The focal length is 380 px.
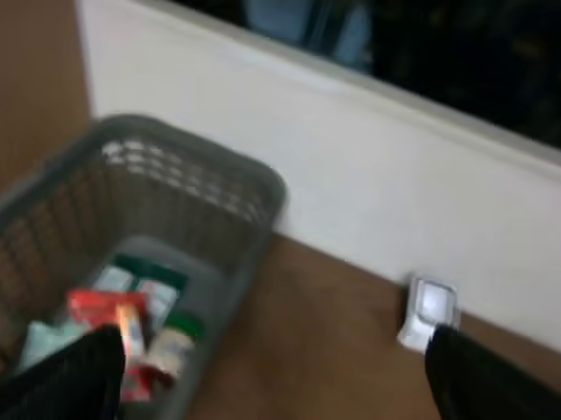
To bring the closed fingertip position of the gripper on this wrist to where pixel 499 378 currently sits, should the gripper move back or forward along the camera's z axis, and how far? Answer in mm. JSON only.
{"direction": "back", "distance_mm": 27}

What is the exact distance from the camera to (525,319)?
0.781 metres

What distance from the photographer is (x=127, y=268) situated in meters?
0.663

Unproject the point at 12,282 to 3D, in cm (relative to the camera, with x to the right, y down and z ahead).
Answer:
(-33.6, 9.2, 46.4)

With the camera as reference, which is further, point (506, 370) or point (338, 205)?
point (338, 205)

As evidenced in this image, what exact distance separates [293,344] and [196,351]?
34.0cm

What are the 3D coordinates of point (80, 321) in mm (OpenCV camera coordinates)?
(-296, 165, 550)

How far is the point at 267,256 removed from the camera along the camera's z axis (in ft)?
2.644

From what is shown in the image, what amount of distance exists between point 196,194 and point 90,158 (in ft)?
0.551

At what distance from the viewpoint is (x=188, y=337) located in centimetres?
55.0

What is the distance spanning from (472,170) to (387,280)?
320 mm

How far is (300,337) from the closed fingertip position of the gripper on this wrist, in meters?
0.634

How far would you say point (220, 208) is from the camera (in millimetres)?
623

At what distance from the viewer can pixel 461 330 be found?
2.597 feet

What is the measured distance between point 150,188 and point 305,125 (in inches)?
11.37

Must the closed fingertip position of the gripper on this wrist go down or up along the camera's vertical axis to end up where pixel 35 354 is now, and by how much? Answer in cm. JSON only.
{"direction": "down", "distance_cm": 16.5}

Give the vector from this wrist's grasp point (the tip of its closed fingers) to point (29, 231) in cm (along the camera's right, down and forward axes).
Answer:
(-31.1, -0.7, 37.0)

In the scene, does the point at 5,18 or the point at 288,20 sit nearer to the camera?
the point at 5,18

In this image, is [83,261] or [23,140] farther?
[23,140]

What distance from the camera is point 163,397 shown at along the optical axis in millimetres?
543

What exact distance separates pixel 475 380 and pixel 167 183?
1.979 ft

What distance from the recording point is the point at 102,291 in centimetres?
60.3

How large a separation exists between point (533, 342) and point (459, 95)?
551mm

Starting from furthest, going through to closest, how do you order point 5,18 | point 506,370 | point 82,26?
point 82,26
point 5,18
point 506,370

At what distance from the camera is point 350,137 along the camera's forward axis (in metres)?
0.645

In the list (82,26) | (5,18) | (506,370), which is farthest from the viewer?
(82,26)

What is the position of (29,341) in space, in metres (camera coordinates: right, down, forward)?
(-0.353, 0.185, 0.522)
